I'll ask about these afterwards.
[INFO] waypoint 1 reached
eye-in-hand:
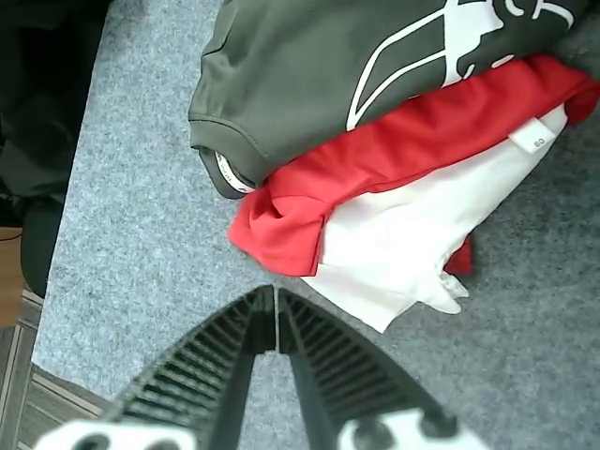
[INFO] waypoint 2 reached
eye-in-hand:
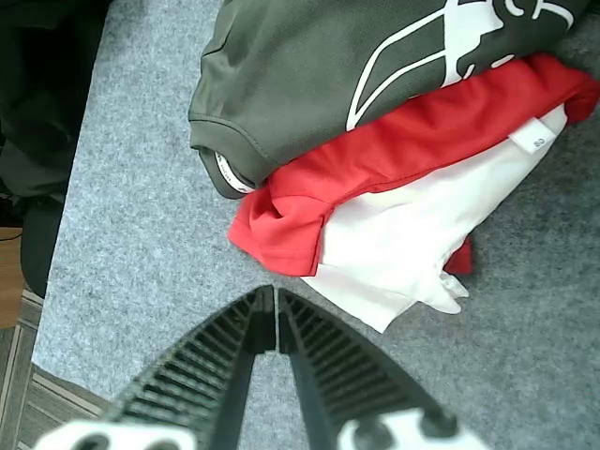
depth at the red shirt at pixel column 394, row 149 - 9.0 inches
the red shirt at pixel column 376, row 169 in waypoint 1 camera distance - 9.1 inches
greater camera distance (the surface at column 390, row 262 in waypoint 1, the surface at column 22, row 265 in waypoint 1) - The surface at column 22, row 265 in waypoint 1
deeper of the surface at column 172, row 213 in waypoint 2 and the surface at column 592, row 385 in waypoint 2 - The surface at column 172, row 213 in waypoint 2
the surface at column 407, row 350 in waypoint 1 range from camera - 11.2 inches
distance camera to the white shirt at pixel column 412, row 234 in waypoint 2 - 9.4 inches
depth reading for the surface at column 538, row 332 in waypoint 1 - 10.1 inches
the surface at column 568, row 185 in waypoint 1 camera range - 9.9 inches
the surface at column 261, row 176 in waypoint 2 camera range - 9.9 inches
